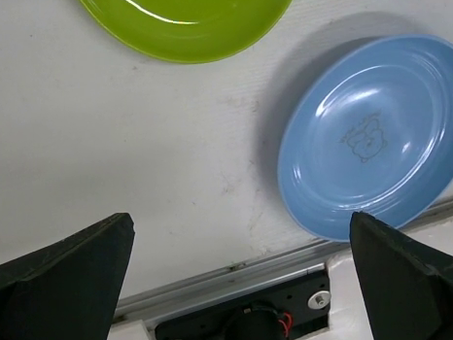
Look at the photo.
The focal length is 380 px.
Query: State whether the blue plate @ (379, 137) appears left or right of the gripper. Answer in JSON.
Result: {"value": "right"}
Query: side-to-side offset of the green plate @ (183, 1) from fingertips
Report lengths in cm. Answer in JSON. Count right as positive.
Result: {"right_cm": -3.9}
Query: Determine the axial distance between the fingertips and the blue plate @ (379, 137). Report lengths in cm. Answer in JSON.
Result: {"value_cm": 16.8}
